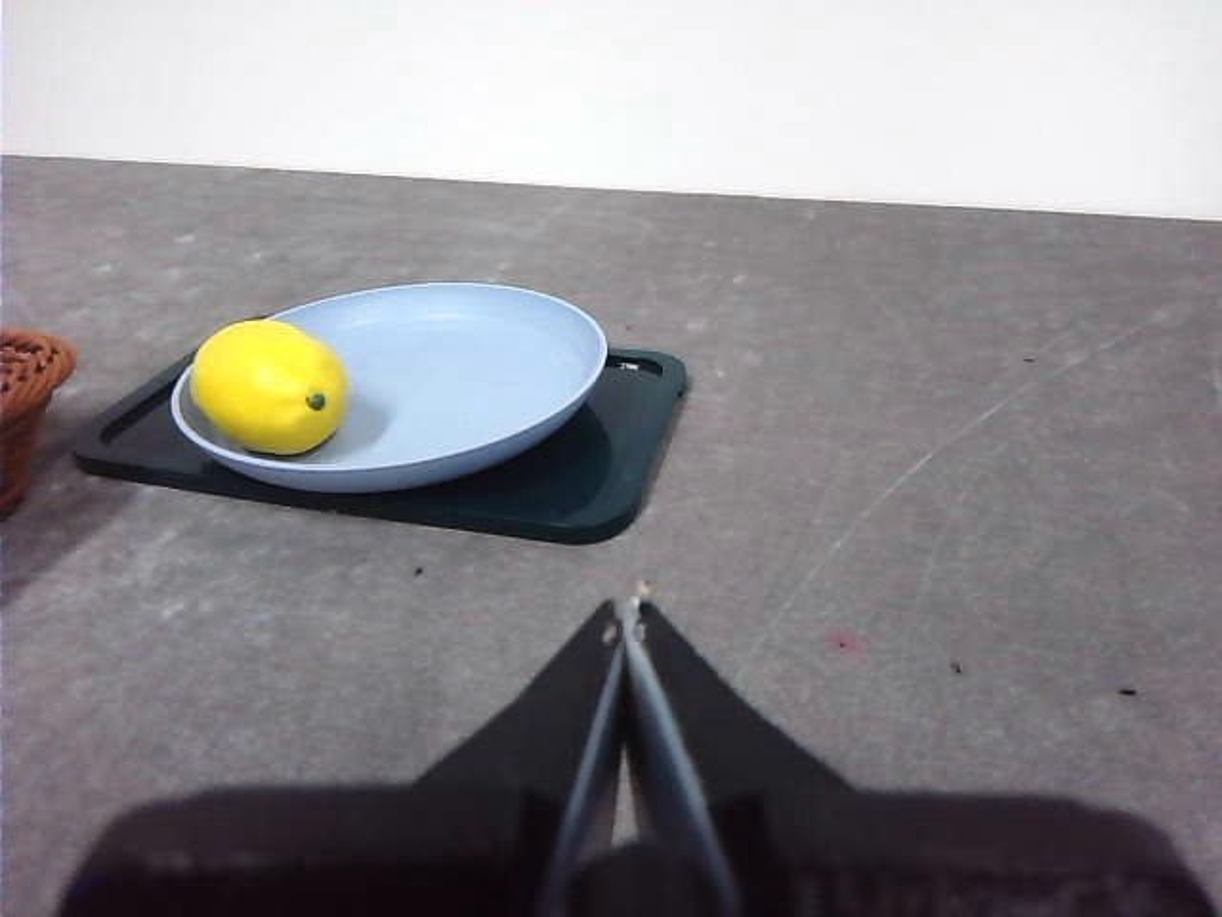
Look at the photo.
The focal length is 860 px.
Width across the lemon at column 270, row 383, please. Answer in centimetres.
6.5 cm
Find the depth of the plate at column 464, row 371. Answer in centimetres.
45.0 cm
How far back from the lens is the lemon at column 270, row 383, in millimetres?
354 mm
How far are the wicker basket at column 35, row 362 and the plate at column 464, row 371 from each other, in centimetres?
18.5 cm
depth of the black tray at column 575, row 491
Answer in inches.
14.4 in
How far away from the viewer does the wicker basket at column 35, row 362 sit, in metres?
0.345 m
